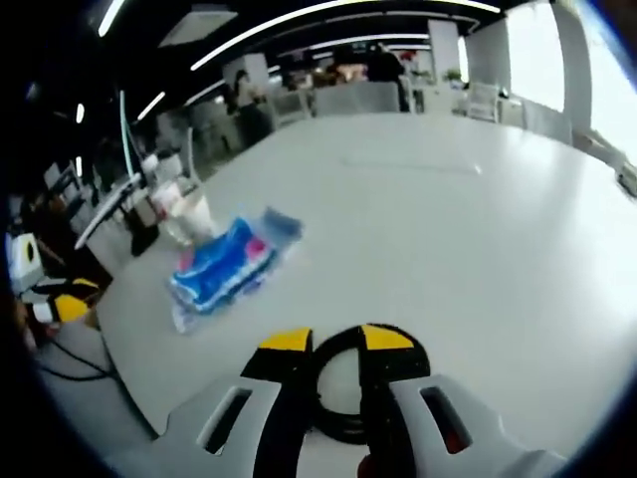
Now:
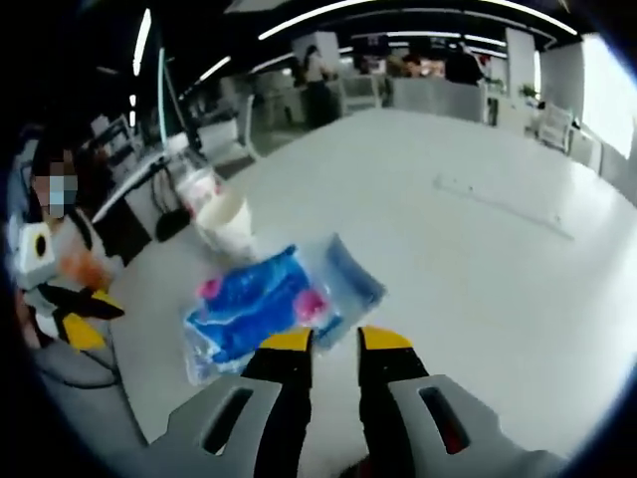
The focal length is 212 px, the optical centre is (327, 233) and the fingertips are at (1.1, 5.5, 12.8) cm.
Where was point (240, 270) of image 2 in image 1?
[206, 245]
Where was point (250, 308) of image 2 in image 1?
[216, 257]
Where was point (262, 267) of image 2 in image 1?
[220, 238]
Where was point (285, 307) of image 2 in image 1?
[239, 252]
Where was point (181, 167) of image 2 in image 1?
[155, 180]
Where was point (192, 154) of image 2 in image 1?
[161, 169]
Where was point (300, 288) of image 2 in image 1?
[247, 239]
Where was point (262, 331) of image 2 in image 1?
[226, 272]
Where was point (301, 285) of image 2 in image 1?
[248, 238]
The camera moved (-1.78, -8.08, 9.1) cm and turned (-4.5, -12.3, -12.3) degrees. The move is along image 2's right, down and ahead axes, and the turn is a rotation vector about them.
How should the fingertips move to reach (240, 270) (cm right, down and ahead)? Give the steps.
Match in image 1: (206, 245)
Lens distortion: too large to triangulate
Depth: about 22.1 cm
Right of the camera: about -9.8 cm
Down from the camera: about 4.1 cm
From the fingertips = (right, down, depth) - fingertips = (-9.8, 4.1, 22.1) - (1.1, 5.5, 12.8) = (-10.9, -1.4, 9.3) cm
Between the fingers? no
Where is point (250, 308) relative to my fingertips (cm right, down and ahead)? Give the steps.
Match in image 1: (216, 257)
Lens distortion: too large to triangulate
Depth: about 17.2 cm
Right of the camera: about -6.9 cm
Down from the camera: about 6.7 cm
From the fingertips = (right, down, depth) - fingertips = (-6.9, 6.7, 17.2) - (1.1, 5.5, 12.8) = (-8.0, 1.2, 4.4) cm
Between the fingers? no
